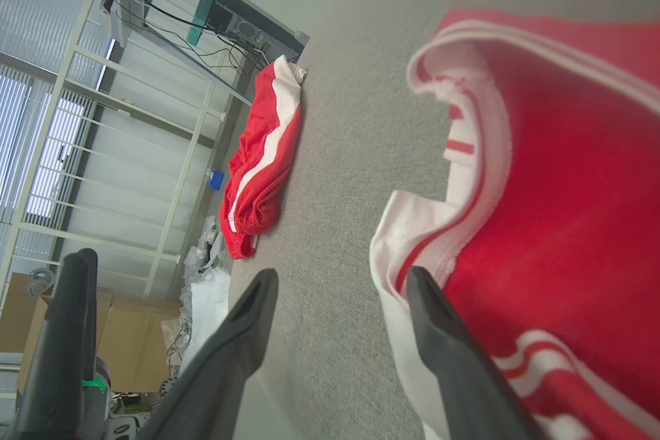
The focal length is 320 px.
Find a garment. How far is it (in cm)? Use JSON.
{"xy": [254, 154], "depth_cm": 39.2}
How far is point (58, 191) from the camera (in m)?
2.201
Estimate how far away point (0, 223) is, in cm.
206.3
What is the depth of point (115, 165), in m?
2.352
